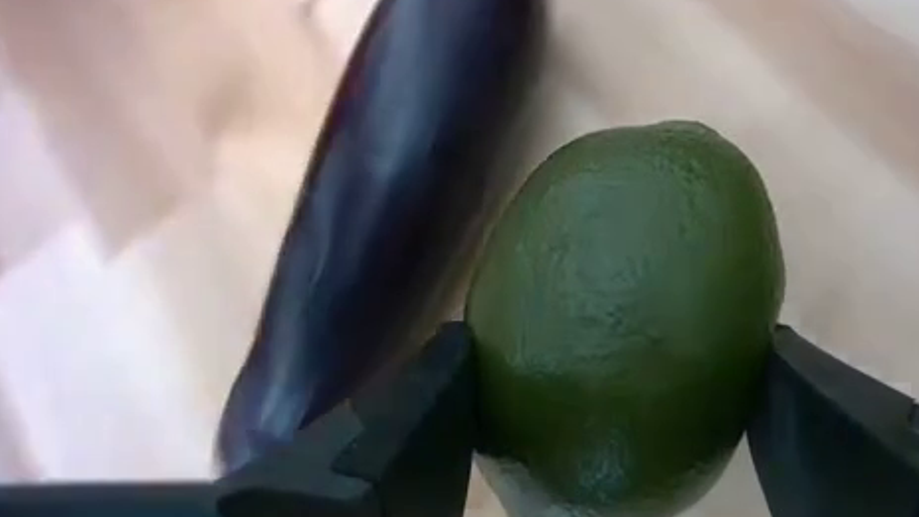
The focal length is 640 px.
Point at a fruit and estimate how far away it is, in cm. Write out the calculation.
Pixel: (628, 292)
Endpoints: (476, 349), (772, 325)
Apparent size = sqrt((772 - 476)**2 + (349 - 325)**2) = 297 px
Real size ~ 4.3 cm
Depth = focal length * real size / apparent size = 640 * 4.3 / 297 = 9.3 cm
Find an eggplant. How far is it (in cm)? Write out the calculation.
Pixel: (424, 109)
Endpoints: (305, 177), (464, 242)
Apparent size = sqrt((464 - 305)**2 + (242 - 177)**2) = 172 px
Real size ~ 3.9 cm
Depth = focal length * real size / apparent size = 640 * 3.9 / 172 = 14.5 cm
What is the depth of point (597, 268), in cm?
9.0
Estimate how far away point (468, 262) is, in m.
0.156
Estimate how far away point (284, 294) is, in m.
0.141
